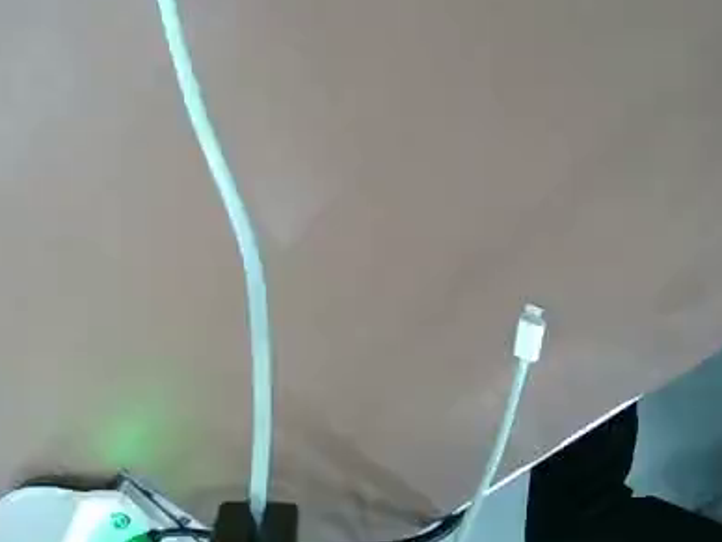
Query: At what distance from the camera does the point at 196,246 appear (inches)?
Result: about 18.0 in
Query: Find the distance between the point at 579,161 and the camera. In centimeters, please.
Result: about 41.0 cm
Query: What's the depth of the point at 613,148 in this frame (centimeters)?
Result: about 40.5 cm
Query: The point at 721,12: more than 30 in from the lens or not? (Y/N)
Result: N
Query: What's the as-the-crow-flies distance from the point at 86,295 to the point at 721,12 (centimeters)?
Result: about 40.5 cm
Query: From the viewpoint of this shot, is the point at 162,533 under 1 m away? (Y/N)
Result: Y
